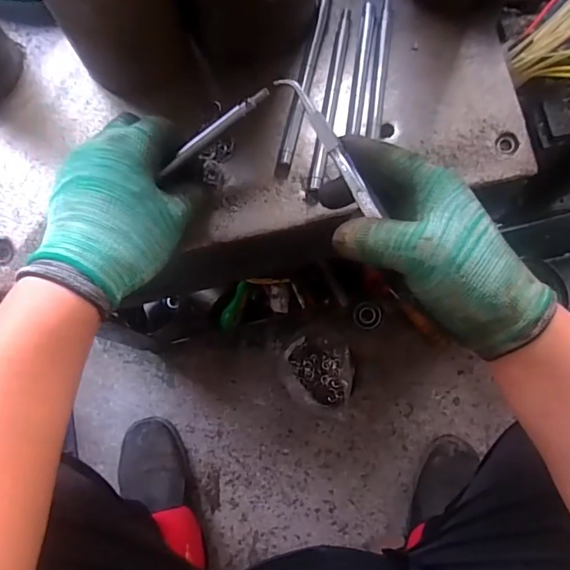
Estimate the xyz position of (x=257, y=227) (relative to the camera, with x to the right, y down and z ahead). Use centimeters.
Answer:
(-2.1, -4.4, 39.0)

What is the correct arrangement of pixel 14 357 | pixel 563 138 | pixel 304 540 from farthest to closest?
pixel 304 540, pixel 563 138, pixel 14 357

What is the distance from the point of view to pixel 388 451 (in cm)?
76.9

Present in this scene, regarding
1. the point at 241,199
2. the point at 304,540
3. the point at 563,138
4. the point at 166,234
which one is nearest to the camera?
the point at 166,234

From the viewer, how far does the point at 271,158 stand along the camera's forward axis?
1.323 ft

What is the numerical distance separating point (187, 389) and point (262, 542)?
0.28m

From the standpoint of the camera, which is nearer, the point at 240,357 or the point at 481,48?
the point at 481,48

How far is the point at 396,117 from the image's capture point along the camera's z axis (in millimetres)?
412

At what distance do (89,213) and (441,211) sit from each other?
21.4 cm

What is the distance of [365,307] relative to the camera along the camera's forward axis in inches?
31.66

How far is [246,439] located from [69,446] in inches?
11.19

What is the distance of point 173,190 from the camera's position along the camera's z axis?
353 millimetres

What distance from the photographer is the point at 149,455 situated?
71.9 cm

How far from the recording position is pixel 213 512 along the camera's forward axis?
74.5cm

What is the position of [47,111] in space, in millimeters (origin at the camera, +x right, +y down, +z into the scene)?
(-193, -139, 416)

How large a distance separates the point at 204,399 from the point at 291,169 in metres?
0.50

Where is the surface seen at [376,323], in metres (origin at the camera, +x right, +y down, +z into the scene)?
(0.159, 0.070, 0.807)

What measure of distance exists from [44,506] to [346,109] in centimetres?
37.0

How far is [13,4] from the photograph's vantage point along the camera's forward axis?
0.42m

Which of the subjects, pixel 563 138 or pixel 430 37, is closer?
pixel 430 37

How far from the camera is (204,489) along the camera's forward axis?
0.75 metres

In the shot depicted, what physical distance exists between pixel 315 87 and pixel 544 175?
306 millimetres
